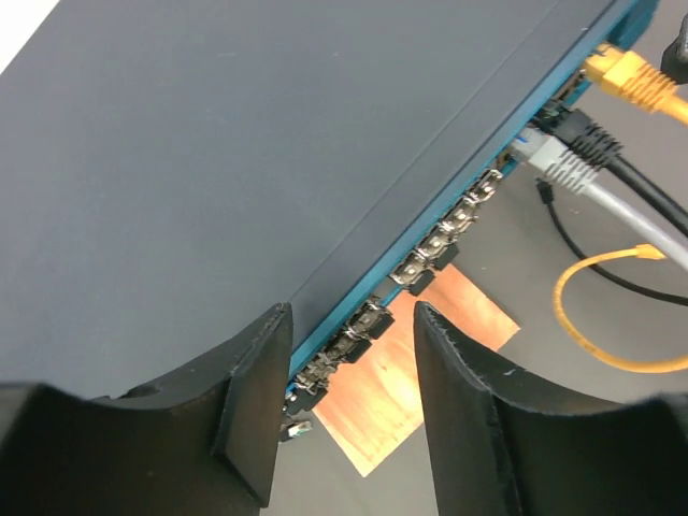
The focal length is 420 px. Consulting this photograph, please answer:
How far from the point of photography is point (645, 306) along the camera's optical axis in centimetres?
39.9

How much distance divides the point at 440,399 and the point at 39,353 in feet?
0.673

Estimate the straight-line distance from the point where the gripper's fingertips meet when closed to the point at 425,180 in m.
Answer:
0.056

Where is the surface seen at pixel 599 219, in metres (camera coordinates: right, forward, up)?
(0.258, 0.430, 0.040)

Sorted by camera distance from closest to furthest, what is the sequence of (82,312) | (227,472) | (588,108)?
(227,472) < (82,312) < (588,108)

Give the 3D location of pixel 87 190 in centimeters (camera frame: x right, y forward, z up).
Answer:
(-13.9, 22.1, 3.6)

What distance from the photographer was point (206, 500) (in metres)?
0.071

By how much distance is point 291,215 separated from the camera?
174mm

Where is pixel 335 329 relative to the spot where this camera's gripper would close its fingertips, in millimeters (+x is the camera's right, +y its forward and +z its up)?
(-6, 11, -8)

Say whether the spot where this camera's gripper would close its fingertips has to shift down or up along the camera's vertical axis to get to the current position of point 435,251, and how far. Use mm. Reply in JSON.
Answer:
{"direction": "up", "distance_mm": 22}

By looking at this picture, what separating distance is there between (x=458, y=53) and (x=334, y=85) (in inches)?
2.06

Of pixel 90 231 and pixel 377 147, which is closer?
pixel 377 147

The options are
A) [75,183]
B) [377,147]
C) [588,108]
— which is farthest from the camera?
[588,108]

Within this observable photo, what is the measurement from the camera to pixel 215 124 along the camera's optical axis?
0.657 ft

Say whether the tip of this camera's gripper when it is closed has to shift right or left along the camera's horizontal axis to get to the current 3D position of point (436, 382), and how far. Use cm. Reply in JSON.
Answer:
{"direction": "right", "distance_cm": 2.1}

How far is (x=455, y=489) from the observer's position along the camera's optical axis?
0.087m

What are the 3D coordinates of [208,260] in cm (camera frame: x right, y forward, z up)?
(-6.2, 18.4, -0.1)

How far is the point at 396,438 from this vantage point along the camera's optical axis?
432 mm

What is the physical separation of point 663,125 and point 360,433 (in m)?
0.452

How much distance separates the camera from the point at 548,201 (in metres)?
0.448

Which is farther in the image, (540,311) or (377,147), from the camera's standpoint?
(540,311)

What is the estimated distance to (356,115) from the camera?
0.174m

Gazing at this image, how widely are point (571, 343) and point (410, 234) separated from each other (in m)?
0.335

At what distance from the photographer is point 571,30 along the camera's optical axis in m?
0.150

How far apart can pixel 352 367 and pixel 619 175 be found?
1.180 ft

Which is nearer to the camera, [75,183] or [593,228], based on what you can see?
[75,183]

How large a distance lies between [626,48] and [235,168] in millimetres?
176
